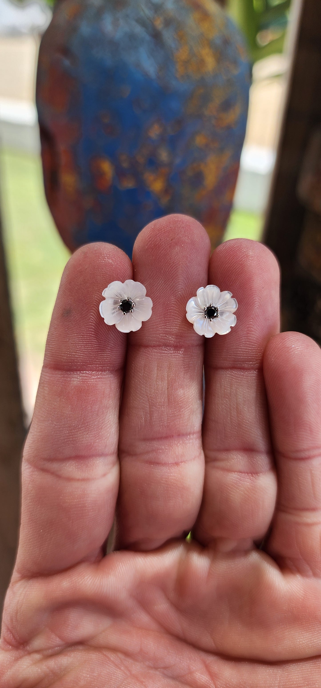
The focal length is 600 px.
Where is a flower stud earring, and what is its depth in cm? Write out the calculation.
Location: (212, 311)
Edges: (196, 291), (228, 331)
Span in pixels = √((228 − 196)² + (331 − 291)²) = 51 px
Physical span ≈ 1.2 cm
Depth = focal length × physical span ÷ span in pixels = 600 × 1.2 ÷ 51 = 14.1 cm
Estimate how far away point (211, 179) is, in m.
0.181
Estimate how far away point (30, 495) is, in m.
0.147
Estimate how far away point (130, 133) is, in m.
0.164
